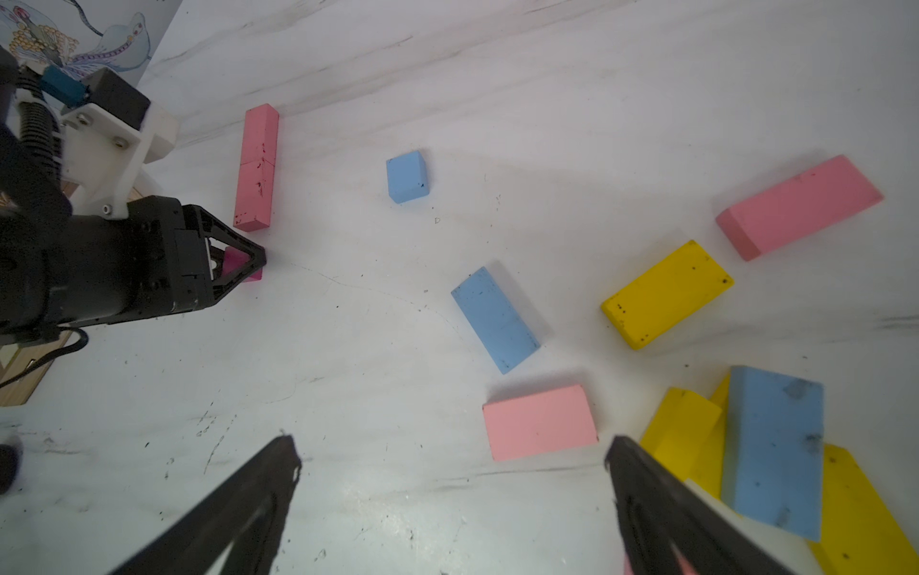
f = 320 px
Input: The long pink brick at pixel [797, 206] would fall on which page of a book spread, left or right, if the image is printed mirrored?
[A] left
[B] right
Output: [A]
Input: From the camera's view, is it untrue that the tilted light blue oblong brick at pixel [773, 448] is not to the right of the shorter pink brick at pixel [539, 422]?
[A] no
[B] yes
Output: [B]
Input: If I push the tilted light blue oblong brick at pixel [773, 448] from its left side, will it move toward the centre or away from the centre of the photo?
[A] away from the centre
[B] toward the centre
Output: [A]
